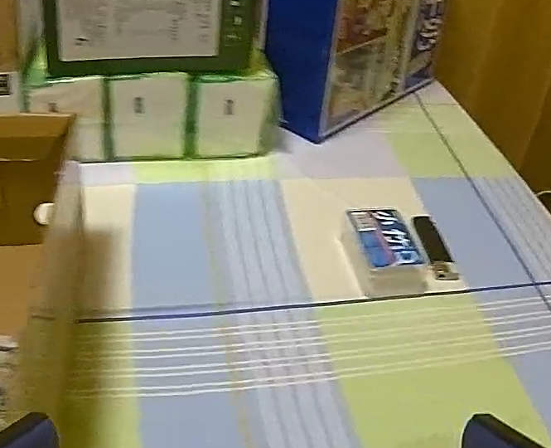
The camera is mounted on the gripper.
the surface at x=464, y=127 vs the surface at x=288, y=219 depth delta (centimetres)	20
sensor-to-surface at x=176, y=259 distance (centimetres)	53
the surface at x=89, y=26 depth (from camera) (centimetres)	54
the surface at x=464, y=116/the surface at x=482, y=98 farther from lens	surface at x=482, y=98
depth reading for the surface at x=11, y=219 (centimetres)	50
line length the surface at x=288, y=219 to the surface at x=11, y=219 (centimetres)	26
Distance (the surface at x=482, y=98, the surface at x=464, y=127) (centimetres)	23
